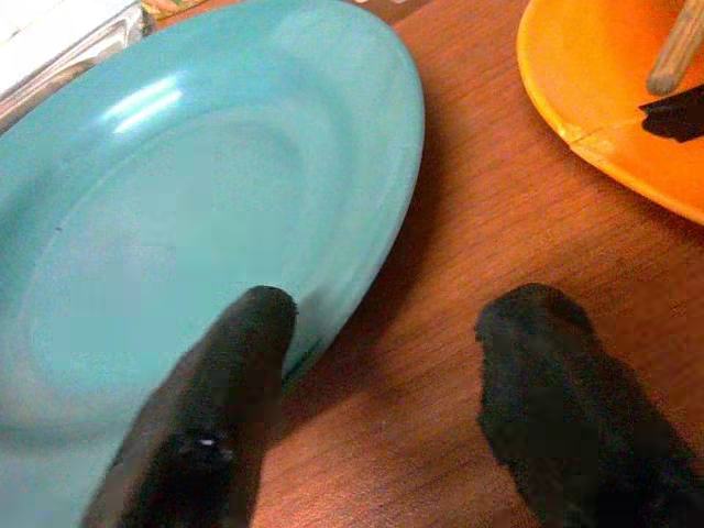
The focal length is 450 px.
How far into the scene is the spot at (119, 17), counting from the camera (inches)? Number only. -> 16.6
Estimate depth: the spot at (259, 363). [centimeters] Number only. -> 7.4
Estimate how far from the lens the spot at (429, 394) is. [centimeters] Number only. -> 11.2
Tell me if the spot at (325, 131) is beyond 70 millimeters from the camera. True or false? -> true
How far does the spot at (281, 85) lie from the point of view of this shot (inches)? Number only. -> 7.5
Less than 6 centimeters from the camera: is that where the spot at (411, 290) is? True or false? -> false
